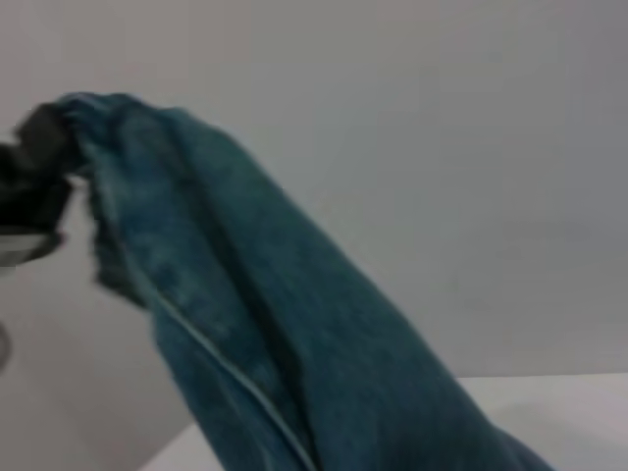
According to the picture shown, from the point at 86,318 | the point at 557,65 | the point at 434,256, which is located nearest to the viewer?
the point at 557,65

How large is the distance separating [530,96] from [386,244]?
0.567 feet

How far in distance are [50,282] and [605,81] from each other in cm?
71.8

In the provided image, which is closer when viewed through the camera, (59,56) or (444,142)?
(444,142)

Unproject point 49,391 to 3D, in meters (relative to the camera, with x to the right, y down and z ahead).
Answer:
(-0.420, 0.239, 0.929)

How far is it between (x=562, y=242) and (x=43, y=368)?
2.649 ft

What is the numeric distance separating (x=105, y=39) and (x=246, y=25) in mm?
149

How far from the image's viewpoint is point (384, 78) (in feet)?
1.294

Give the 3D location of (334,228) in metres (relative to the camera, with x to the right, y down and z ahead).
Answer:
(0.011, -0.007, 0.497)

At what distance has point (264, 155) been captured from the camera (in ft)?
1.625

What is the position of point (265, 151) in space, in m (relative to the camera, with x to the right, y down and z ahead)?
(-0.046, -0.071, 0.493)

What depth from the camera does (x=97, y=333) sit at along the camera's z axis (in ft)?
2.644

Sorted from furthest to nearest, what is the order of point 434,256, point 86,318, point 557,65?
1. point 86,318
2. point 434,256
3. point 557,65

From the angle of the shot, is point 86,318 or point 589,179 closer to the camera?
point 589,179

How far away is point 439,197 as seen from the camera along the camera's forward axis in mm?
420

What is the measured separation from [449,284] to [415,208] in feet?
0.214

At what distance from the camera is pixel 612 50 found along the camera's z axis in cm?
31.2

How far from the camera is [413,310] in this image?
0.492m

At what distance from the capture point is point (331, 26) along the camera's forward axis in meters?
0.393

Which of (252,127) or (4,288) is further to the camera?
(4,288)

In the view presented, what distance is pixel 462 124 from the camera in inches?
14.81

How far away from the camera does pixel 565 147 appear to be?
34.4 cm

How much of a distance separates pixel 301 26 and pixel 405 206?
14.8 centimetres
